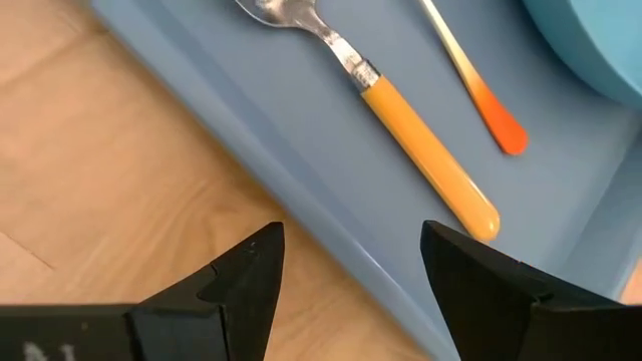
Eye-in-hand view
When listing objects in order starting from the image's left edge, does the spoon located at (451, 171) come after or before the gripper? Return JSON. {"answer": "after"}
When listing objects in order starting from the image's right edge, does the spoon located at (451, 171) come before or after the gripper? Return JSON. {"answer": "before"}
